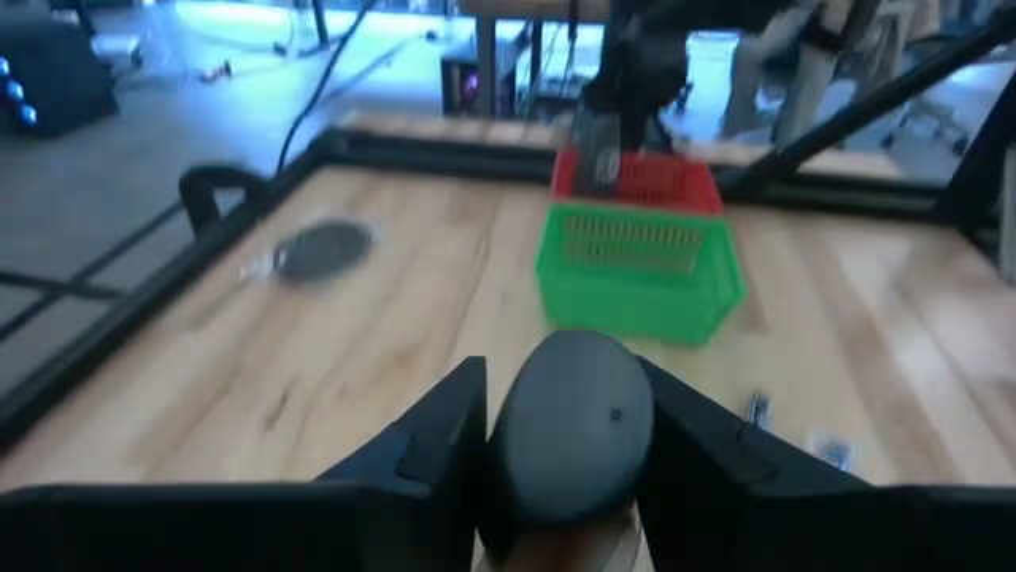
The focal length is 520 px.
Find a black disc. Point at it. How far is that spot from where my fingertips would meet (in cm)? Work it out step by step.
Where the fingertips would meet: at (558, 381), depth ≈ 11.0 cm
Black disc: at (323, 251), depth ≈ 48.5 cm
Ahead = object depth - fingertip depth = 48.5 - 11.0 = 37.5 cm
Right of the fingertips ≈ -18.7 cm
Down from the fingertips ≈ -5.6 cm
Distance = √(ahead² + right² + down²) = √(37.5² + (-18.7)² + (-5.6)²) = 42.3 cm
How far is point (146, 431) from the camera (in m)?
0.328
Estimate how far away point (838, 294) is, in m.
0.449
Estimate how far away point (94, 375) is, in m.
0.362
